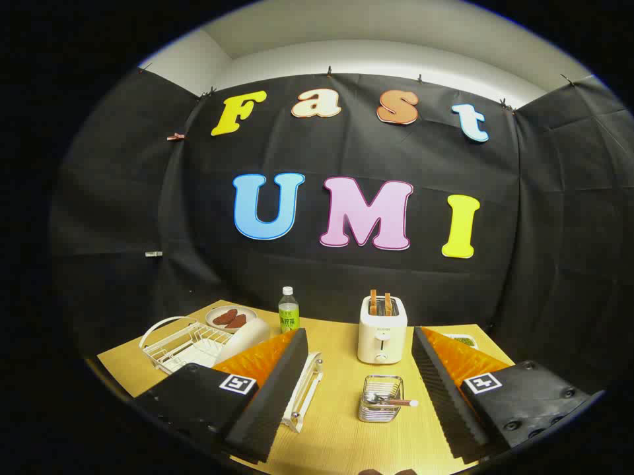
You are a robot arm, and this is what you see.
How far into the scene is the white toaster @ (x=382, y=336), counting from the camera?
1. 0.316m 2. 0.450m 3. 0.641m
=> 2
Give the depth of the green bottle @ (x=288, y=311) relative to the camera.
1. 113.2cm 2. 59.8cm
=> 2
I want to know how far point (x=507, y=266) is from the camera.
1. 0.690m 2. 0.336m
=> 1
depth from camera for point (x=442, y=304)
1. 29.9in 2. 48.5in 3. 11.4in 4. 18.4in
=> 1
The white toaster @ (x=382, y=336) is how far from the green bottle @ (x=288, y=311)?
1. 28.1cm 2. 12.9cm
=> 1
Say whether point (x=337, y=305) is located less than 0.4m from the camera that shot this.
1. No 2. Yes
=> 1
